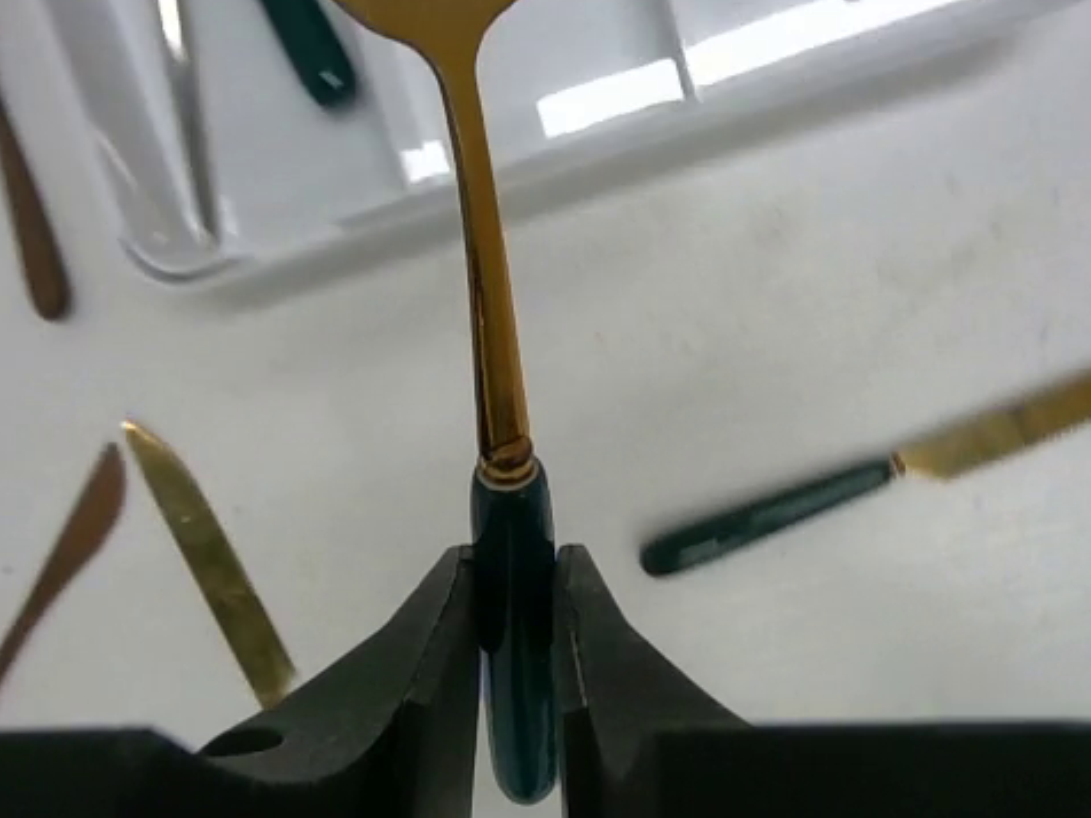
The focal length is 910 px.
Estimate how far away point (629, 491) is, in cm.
29.2
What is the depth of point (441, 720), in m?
0.090
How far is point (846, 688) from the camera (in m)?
0.300
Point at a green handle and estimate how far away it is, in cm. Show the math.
Position in the image: (727, 532)
Endpoints: (641, 565), (896, 466)
Span in pixels = √((896 - 641)² + (565 - 466)²) = 274 px
True span ≈ 8.5 cm
Depth = focal length · true span / span in pixels = 910 · 8.5 / 274 = 28.2 cm
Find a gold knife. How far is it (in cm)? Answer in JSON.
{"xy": [1064, 406], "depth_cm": 27.2}
